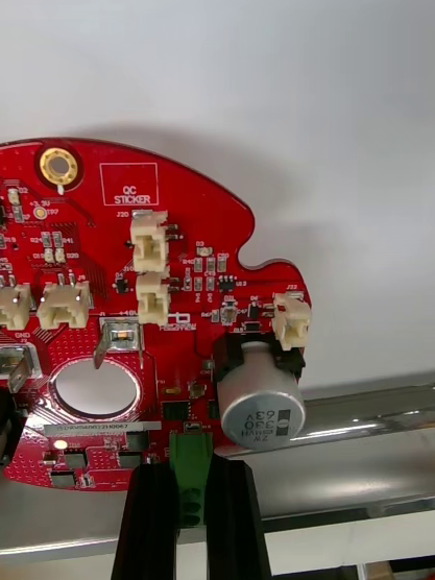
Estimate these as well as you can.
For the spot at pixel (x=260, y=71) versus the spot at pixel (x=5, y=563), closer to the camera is the spot at pixel (x=260, y=71).
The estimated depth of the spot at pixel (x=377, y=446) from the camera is 140 mm.
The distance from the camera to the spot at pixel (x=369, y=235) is 102 mm.
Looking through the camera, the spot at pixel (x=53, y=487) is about 124 mm away.
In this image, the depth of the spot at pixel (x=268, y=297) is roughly 97 mm.
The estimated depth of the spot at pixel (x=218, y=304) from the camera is 96 mm.
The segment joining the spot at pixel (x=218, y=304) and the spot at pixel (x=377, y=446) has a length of 84 mm.
